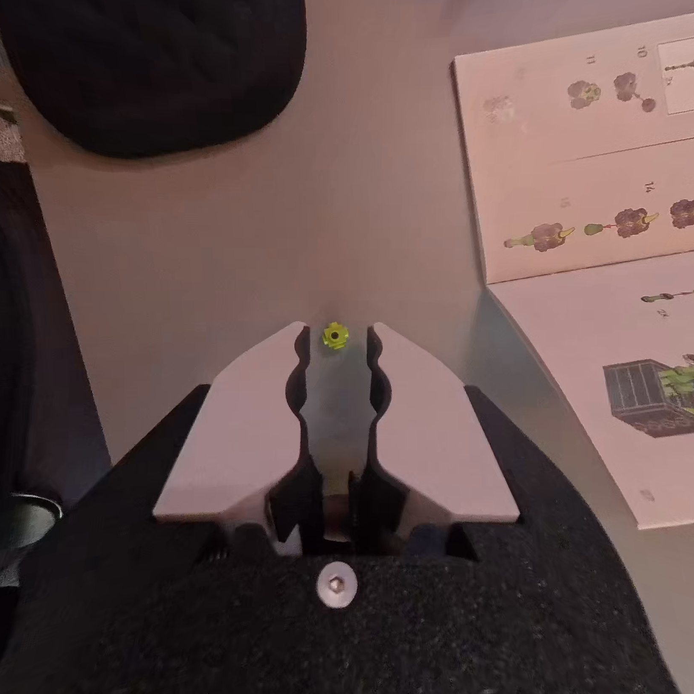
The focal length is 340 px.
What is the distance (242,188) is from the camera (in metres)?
0.16

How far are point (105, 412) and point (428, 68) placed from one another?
21.7cm

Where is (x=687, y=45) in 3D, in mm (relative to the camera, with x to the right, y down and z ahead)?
(148, -131, 150)

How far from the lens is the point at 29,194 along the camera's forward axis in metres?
0.19

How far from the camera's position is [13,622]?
0.976 ft

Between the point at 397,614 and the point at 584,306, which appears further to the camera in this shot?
the point at 584,306

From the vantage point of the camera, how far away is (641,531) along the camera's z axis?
6.23 inches

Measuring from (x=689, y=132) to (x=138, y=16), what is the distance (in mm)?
238

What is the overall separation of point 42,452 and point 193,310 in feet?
0.36

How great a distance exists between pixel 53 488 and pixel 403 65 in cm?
27.2

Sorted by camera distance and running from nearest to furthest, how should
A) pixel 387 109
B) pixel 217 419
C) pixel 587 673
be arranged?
1. pixel 587 673
2. pixel 217 419
3. pixel 387 109

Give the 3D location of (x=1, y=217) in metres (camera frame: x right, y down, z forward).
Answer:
(-0.173, -0.065, 0.170)

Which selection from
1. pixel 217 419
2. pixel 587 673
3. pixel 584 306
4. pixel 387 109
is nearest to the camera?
pixel 587 673

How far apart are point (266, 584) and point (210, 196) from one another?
0.16 metres

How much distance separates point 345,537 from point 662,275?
7.02 inches

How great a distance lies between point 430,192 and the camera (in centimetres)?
15.5

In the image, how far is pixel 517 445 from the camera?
78 mm

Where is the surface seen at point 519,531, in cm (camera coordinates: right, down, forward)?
(3.1, 3.3, 6.1)

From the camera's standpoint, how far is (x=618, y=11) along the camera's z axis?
150mm

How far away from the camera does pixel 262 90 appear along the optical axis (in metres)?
0.14

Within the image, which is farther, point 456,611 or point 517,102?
point 517,102

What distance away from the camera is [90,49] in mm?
139

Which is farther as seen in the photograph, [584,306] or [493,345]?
[493,345]
